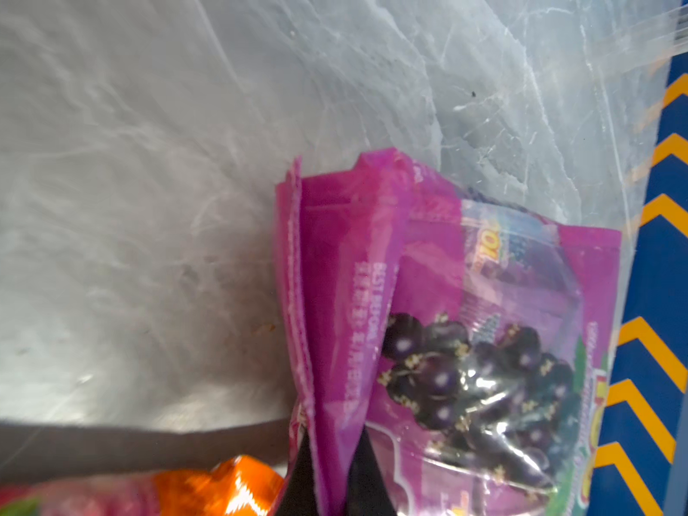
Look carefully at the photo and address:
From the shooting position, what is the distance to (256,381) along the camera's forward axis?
12.3 cm

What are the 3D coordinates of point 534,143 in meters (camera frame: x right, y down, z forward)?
(0.142, -0.081, 0.220)

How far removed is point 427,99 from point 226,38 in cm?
10.4

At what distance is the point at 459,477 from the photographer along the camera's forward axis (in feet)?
0.336

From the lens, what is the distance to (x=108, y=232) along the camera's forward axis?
0.294ft

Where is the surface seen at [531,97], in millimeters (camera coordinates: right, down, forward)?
(136, -109, 211)

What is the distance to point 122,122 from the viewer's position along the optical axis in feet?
0.289

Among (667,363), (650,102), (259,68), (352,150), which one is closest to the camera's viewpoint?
(259,68)

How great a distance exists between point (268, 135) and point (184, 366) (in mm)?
88

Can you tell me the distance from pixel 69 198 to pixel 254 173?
0.186ft

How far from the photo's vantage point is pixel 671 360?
39.6cm

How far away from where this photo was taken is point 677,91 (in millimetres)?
411

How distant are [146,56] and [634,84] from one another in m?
0.449

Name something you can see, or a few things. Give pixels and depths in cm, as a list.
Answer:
- purple grape packet [446, 313]: 9.9 cm

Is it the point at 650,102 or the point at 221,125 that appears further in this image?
the point at 650,102

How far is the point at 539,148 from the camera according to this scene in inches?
8.83

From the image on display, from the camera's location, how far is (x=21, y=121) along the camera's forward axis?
7.6 centimetres

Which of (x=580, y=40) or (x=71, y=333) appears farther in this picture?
(x=580, y=40)
